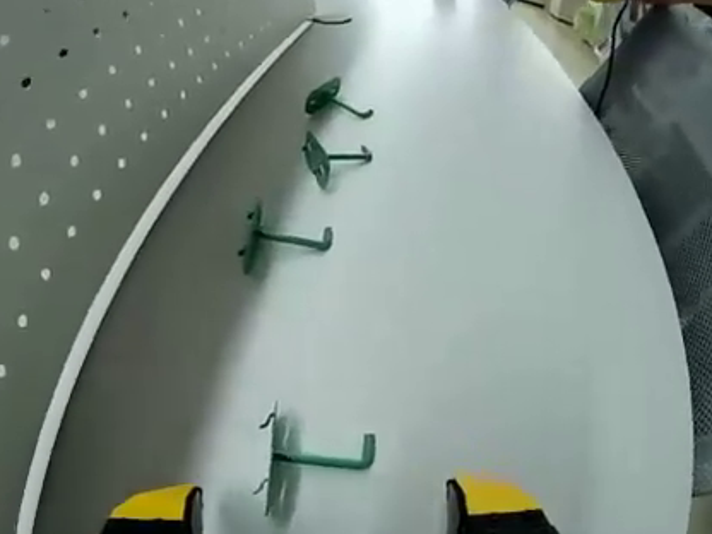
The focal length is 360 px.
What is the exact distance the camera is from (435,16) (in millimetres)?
480

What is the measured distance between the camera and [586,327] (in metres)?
0.16

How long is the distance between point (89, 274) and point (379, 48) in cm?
37.4

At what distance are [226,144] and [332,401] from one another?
20.6cm

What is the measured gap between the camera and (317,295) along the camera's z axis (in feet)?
0.57

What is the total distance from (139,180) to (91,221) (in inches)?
1.83

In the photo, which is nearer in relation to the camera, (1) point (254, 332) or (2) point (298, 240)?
(1) point (254, 332)

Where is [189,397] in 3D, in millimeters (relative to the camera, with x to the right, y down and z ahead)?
(-75, 58, 143)

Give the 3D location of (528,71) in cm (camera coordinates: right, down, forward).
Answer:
(21.0, -24.3, 35.7)

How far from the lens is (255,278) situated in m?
0.18

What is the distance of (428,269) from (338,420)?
3.46 inches

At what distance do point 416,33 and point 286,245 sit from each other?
1.303 ft

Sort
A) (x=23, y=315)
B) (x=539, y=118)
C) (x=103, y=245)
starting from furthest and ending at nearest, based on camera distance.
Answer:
(x=539, y=118), (x=103, y=245), (x=23, y=315)

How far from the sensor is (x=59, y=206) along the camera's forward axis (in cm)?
13.0

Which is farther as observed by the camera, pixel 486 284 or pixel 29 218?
pixel 486 284

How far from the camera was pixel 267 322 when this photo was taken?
0.543ft

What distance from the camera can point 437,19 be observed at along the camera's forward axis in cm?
46.7

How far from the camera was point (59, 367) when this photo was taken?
0.440ft

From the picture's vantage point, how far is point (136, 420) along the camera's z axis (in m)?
0.14

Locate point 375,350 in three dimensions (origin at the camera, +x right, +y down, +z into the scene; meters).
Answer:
(0.009, 0.037, 0.158)

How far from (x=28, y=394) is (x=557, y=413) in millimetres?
253

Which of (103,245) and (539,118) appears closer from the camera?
(103,245)

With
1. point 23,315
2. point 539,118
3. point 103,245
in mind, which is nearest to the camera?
point 23,315
